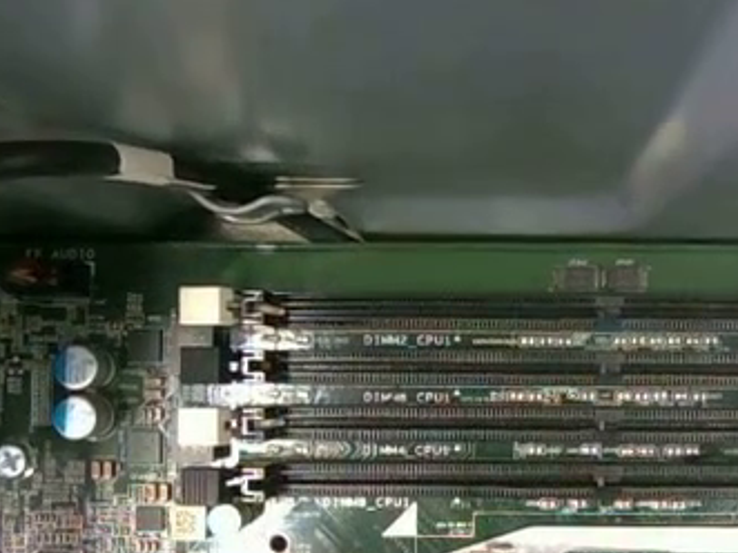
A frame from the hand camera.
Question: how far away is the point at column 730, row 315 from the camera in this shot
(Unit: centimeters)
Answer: 15.7 centimeters

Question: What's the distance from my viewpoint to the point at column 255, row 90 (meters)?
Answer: 0.102 meters

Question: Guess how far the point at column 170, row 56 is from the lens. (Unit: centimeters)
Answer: 9.4 centimeters

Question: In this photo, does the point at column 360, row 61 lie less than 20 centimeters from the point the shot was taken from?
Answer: yes

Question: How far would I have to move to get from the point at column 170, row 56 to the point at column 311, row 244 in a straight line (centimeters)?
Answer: 7.8 centimeters

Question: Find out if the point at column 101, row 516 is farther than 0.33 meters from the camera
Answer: no

